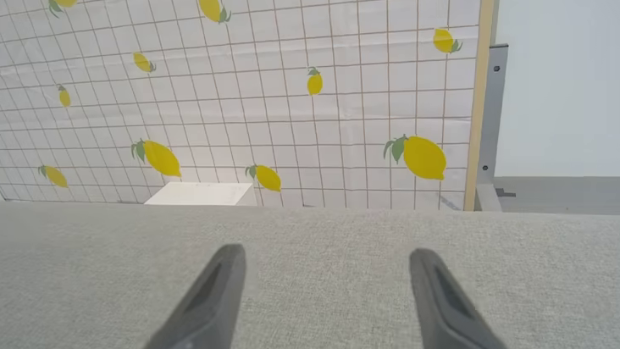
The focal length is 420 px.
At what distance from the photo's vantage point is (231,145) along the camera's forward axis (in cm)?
91.1

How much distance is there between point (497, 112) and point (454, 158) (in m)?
0.182

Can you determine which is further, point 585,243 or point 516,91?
point 516,91

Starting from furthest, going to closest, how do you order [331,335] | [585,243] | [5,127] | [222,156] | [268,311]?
1. [5,127]
2. [222,156]
3. [585,243]
4. [268,311]
5. [331,335]

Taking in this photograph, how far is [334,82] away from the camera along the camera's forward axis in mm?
797

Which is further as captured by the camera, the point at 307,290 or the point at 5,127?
the point at 5,127

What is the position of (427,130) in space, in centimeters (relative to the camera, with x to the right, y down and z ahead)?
(21.9, -8.1, 79.0)

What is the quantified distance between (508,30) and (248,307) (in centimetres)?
80.2

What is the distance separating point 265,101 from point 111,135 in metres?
0.396

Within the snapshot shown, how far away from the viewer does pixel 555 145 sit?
89.7 centimetres

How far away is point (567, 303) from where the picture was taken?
21.9cm

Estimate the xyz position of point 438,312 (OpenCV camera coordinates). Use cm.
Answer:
(2.7, 2.9, 8.4)

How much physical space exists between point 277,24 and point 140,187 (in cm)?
53.0

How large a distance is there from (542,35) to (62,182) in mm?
1154

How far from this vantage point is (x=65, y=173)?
42.11 inches

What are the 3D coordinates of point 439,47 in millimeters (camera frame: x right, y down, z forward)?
(217, -211, 726)

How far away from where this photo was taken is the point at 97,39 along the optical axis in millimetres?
876

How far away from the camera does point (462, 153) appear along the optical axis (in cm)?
79.0

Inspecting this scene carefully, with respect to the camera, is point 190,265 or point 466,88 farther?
point 466,88

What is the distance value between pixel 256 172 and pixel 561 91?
0.646 metres

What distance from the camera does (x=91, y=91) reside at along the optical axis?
0.937m

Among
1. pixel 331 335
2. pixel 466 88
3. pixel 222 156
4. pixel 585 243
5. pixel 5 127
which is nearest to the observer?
pixel 331 335

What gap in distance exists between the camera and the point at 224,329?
8.6 centimetres
